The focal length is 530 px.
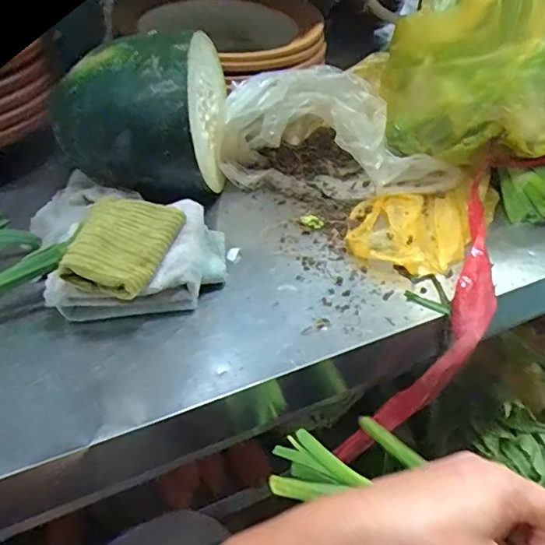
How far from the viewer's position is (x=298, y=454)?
0.447 meters

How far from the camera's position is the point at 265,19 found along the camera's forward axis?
0.850 meters

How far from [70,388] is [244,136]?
36.3 cm

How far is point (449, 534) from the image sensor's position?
29.0cm

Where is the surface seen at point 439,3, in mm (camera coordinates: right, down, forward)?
(212, -341, 678)

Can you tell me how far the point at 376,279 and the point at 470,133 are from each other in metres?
0.219

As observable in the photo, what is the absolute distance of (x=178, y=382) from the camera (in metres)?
0.431

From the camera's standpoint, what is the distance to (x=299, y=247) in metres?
0.581

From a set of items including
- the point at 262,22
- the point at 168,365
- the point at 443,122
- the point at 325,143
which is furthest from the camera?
the point at 262,22

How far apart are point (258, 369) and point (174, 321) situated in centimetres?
9.5

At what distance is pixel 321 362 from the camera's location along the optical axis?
45.6 centimetres

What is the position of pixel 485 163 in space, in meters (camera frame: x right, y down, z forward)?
(0.258, -0.132, 0.649)

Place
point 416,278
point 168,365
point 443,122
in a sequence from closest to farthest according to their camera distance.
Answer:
point 168,365 → point 416,278 → point 443,122

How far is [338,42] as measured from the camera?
3.822ft

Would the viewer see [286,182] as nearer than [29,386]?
No

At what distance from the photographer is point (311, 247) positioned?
1.910 ft

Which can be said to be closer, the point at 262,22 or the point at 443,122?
the point at 443,122

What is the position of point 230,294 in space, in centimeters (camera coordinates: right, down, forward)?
(-4.1, 2.1, 51.3)

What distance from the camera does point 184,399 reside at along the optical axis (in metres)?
0.418

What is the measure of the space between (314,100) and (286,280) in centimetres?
21.2

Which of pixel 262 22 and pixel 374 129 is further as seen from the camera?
pixel 262 22

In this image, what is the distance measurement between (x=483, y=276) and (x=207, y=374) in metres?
0.274

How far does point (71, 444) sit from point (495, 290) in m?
0.399
